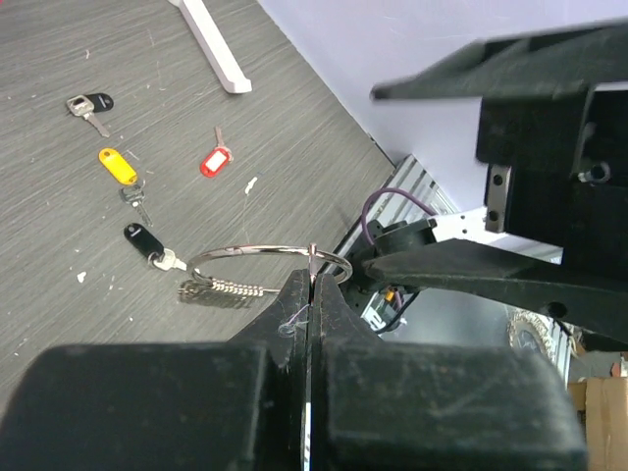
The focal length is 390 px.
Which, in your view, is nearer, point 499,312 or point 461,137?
point 461,137

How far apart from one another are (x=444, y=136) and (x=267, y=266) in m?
0.435

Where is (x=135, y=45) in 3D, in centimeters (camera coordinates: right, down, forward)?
(-23.3, -25.0, 49.7)

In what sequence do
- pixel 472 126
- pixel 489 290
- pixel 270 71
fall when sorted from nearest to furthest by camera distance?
pixel 489 290, pixel 270 71, pixel 472 126

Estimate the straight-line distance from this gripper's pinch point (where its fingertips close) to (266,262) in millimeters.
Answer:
356

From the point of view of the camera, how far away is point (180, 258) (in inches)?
17.28

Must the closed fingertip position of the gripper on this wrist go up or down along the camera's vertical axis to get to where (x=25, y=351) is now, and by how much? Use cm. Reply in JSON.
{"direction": "down", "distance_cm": 8.4}

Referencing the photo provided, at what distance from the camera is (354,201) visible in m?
0.635

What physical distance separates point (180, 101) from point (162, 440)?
543 millimetres

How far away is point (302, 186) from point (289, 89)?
0.179 metres

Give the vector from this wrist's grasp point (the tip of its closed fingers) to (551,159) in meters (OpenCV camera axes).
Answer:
(0.109, -0.052, 0.021)

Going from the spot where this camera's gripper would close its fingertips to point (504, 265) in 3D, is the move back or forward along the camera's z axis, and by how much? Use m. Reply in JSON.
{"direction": "forward", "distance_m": 0.023}

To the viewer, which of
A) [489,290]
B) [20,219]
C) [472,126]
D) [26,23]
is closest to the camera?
[489,290]

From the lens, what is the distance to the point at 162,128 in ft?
1.574

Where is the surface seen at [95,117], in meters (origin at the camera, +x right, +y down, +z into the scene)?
(-0.250, -0.137, 0.435)

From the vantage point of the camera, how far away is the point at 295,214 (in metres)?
0.555

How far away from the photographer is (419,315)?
63.1cm

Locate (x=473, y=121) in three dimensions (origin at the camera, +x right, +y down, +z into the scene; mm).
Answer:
(280, -204, 673)

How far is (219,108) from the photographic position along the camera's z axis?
1.769ft

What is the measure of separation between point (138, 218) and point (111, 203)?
0.104ft

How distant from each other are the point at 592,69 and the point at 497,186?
3.03 inches

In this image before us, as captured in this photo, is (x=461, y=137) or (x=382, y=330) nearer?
(x=382, y=330)

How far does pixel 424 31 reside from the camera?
61.5 cm

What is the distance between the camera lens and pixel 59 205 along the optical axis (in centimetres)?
38.6

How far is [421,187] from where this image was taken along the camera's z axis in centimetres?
75.2

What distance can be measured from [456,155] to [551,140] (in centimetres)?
59.4
